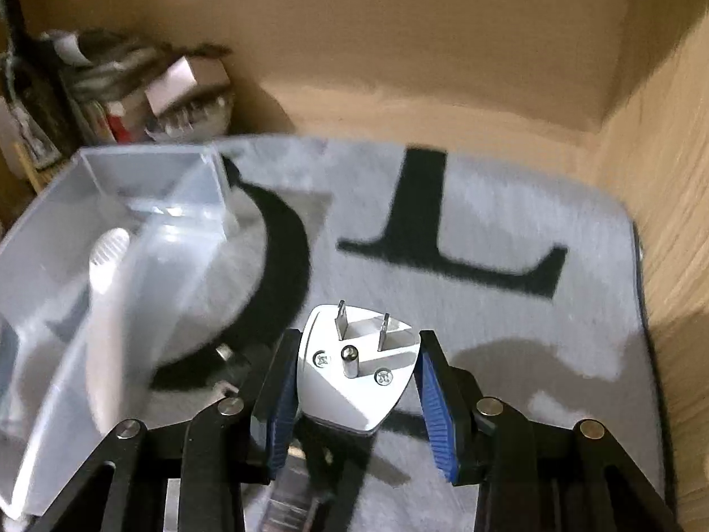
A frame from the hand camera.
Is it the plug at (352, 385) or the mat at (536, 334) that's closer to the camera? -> the plug
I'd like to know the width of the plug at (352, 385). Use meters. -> 0.036 meters
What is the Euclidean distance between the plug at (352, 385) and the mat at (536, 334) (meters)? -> 0.157 meters
